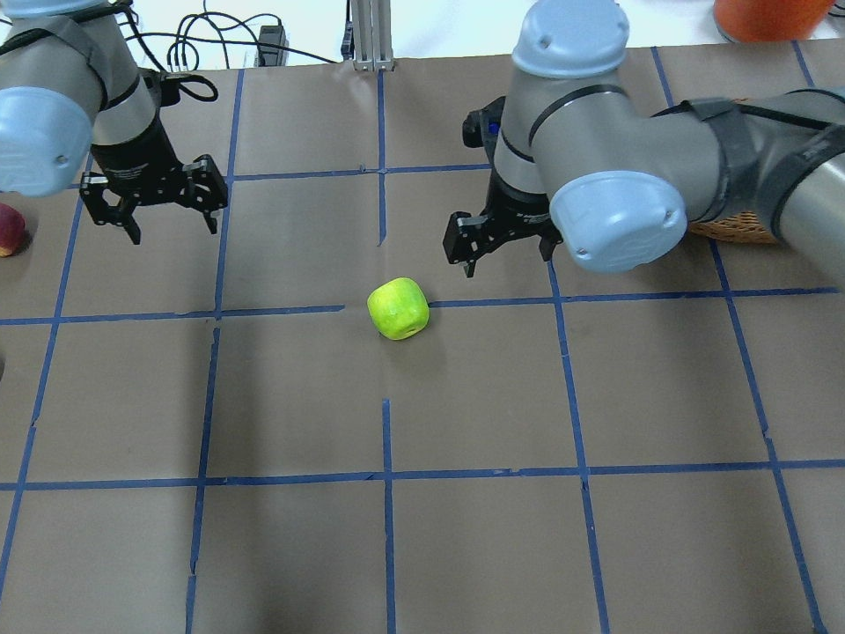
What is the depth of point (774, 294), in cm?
86.2
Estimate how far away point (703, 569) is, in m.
0.72
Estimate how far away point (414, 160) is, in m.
0.99
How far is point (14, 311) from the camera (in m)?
0.91
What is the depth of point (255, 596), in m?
0.74
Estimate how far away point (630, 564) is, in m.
0.73
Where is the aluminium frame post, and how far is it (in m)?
(372, 51), 1.035 m
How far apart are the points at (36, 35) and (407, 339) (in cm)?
56.0
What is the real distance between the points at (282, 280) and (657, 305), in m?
0.54
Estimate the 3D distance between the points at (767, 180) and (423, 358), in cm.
50.8
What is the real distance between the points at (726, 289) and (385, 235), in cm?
49.2
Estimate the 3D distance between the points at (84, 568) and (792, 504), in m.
0.87
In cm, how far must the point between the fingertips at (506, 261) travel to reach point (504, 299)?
16.8
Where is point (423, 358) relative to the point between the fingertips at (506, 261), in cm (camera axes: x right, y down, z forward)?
-8.5, 12.3, 13.2
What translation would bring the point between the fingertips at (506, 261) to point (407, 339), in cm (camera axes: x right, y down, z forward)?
-10.6, 9.6, 14.5
